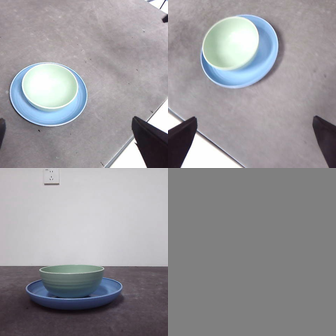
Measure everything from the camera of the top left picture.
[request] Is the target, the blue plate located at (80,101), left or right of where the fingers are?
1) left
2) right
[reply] 2)
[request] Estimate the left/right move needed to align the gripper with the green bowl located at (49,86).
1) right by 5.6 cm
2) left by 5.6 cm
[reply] 2)
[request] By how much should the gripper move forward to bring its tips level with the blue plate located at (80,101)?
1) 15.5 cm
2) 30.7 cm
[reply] 2)
